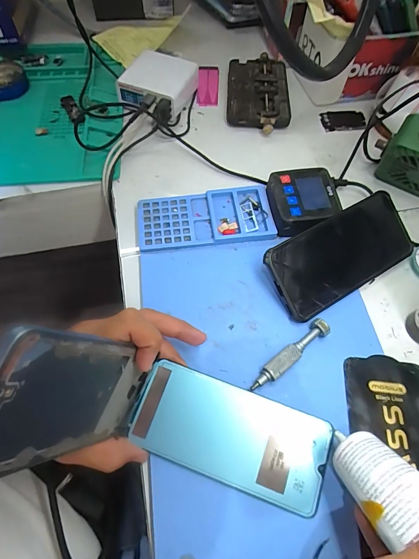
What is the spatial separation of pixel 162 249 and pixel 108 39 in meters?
0.438

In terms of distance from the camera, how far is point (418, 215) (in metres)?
0.410

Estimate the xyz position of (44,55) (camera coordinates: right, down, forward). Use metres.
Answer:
(-0.267, -0.363, 0.540)

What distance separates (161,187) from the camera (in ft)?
1.368

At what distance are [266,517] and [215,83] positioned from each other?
0.549 m

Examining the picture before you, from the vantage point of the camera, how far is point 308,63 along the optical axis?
371mm

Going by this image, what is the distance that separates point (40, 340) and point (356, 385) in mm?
266

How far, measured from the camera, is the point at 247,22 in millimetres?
598

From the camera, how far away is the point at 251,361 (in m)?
0.311

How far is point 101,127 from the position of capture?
1.514 ft

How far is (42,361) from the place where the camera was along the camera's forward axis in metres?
0.160

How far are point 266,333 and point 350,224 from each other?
14.6 cm

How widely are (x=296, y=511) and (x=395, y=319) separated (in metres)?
0.203

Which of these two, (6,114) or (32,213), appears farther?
(6,114)

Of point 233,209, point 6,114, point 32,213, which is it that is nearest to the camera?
point 233,209

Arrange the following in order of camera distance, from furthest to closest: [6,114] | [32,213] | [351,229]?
[6,114] > [32,213] > [351,229]

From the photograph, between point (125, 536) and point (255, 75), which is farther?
point (255, 75)

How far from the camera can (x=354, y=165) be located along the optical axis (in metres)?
0.442

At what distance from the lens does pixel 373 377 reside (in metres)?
0.307

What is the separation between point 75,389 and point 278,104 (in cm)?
45.8

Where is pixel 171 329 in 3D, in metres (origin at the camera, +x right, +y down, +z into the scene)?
(-0.032, 0.042, 0.285)

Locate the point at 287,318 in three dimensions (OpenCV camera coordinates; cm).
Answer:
(7.5, 3.8, 32.9)

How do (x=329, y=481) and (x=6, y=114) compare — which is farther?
(x=6, y=114)
